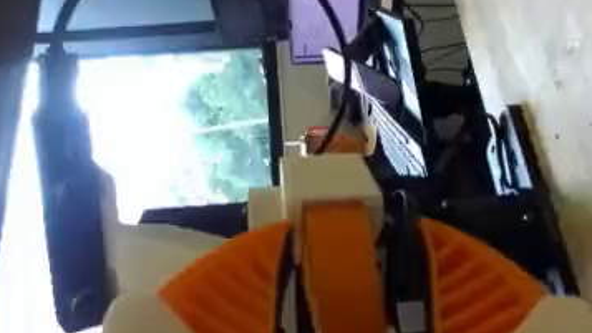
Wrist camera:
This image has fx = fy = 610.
Find how much deeper point (x=133, y=133) is than point (x=211, y=231) in this image. Measure in cm. No need to be exact. Don't use digits. -> Two hundred seventy-seven centimetres
need distance point (x=133, y=133) to point (x=5, y=113)
Measure in cm. No need to be exact. Don't use digits. -> Fifty-seven centimetres
Say the depth of point (x=262, y=19). Measure in cm. No need to be exact. Don't use digits. -> Two hundred fifteen centimetres
Could you estimate how far point (x=101, y=25) is from the camera, in cm? No need to be exact. Don't use digits. -> Three hundred twenty-six centimetres
Find the distance between point (x=272, y=101) and the camera. Measure in cm. No need to be exact. Don't use digits. -> Three hundred twelve centimetres
How much distance separates the camera from point (x=5, y=113), in cm? No need to be exact. Don't use digits. -> Two hundred eighty-four centimetres
How far is point (x=163, y=133) from point (x=262, y=19), in cm? No need to be exact. Don't use digits. -> One hundred sixteen centimetres
